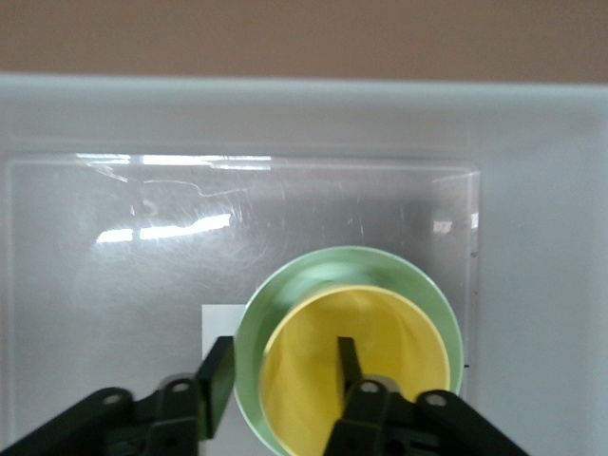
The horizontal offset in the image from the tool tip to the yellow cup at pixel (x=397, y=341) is 6 centimeters right.
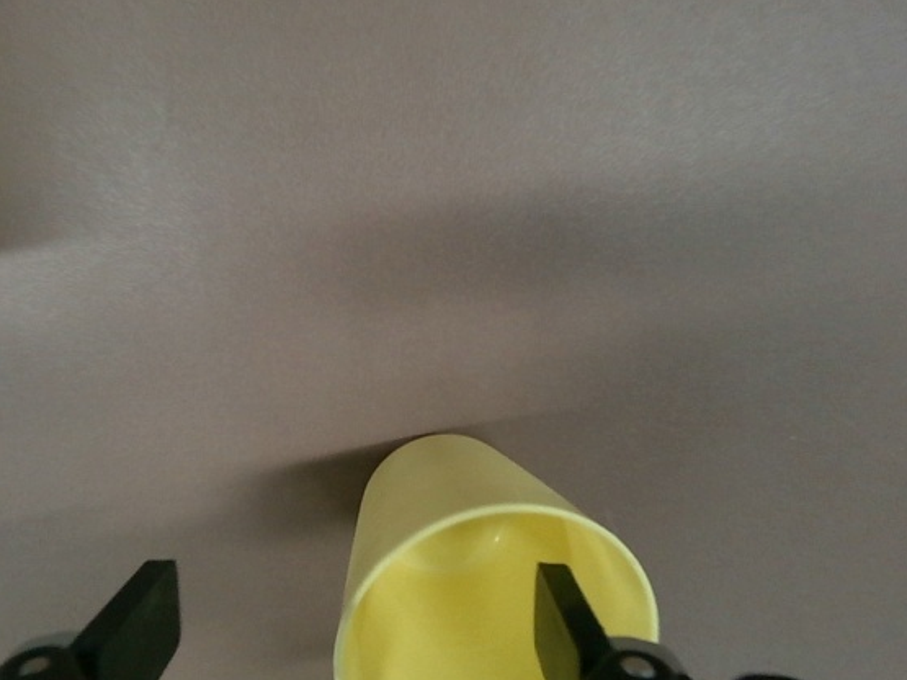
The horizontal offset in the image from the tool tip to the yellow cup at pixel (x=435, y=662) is 2 centimeters right.
